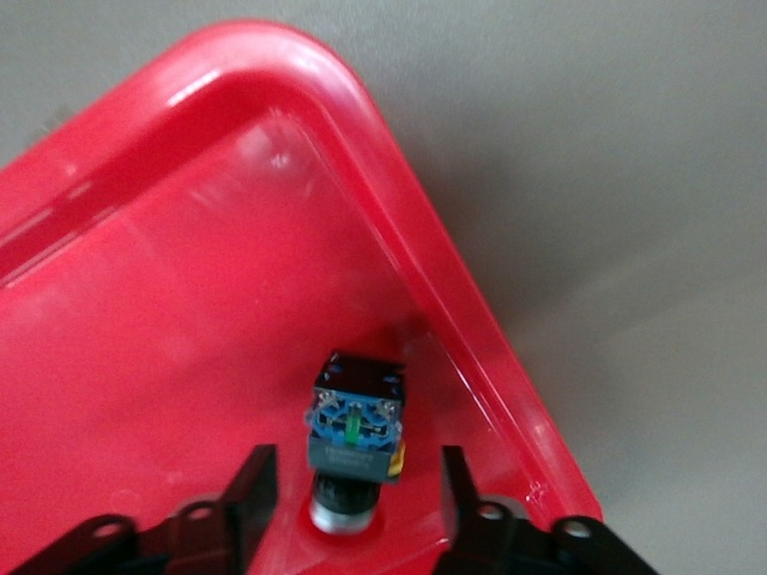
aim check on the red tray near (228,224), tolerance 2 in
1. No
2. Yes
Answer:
1
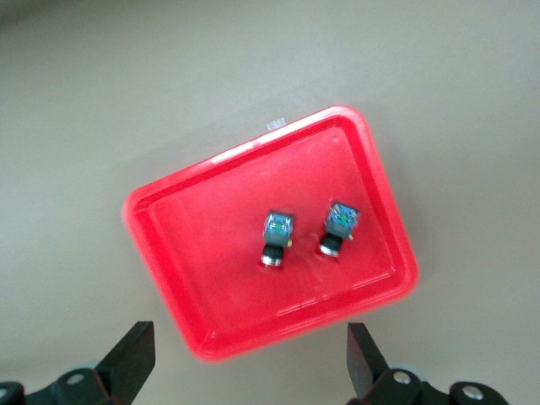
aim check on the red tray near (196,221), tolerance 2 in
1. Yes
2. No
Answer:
2
